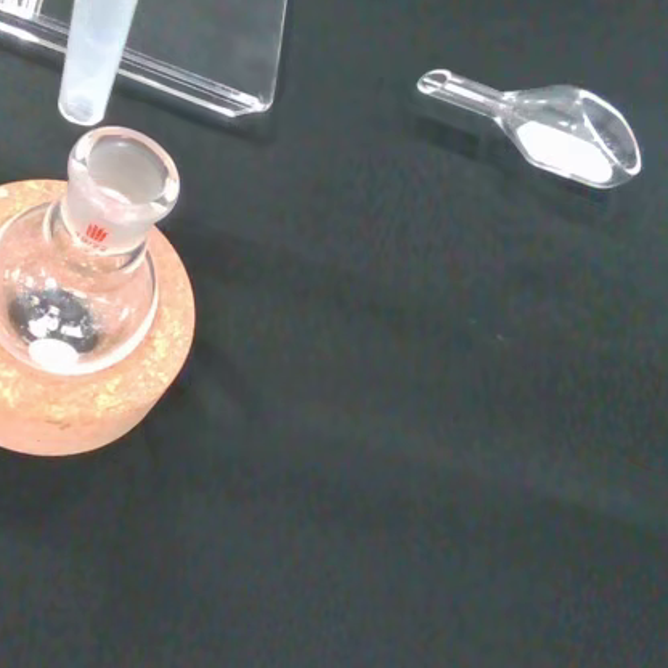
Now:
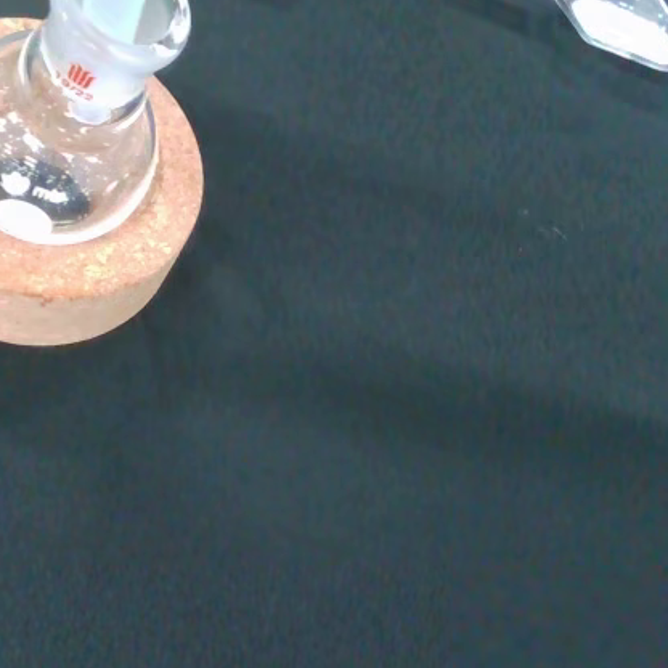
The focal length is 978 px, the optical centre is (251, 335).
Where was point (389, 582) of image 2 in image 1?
[351, 656]
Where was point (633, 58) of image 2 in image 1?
[572, 177]
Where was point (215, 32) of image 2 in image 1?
[206, 168]
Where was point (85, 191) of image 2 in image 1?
[99, 327]
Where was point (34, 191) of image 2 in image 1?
[58, 329]
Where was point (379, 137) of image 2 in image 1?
[347, 258]
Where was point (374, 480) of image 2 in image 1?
[340, 567]
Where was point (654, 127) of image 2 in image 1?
[589, 240]
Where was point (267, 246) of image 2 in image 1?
[249, 359]
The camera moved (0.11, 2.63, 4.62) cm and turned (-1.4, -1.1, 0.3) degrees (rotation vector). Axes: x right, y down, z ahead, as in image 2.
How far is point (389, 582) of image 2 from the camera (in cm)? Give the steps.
In image 1: (351, 656)
Lens distortion: small
With the camera's turn undone = (351, 656) rotated by (1.4, 1.1, -0.3) degrees = (371, 630)
Parallax in y = 630 - 582 = 48 px
Pixels from centre = 630 - 335 = 295 px
Depth = (focal length · move down - pixels from centre · move ahead) / parallax = (978 · 2.63 - 295 · 4.62) / 48 = (2572.14 - 1362.9) / 48 = 1209.24 / 48 = 25.2 cm
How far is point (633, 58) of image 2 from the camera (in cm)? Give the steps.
In image 1: (572, 177)
Lens distortion: small
With the camera's turn undone = (572, 177) rotated by (1.4, 1.1, -0.3) degrees = (593, 150)
Parallax in y = 150 - 58 = 92 px
Pixels from centre = 150 - 335 = -185 px
Depth = (focal length · move down - pixels from centre · move ahead) / parallax = (978 · 2.63 - (-185) · 4.62) / 92 = (2572.14 - (-854.7)) / 92 = 3426.84 / 92 = 37.2 cm
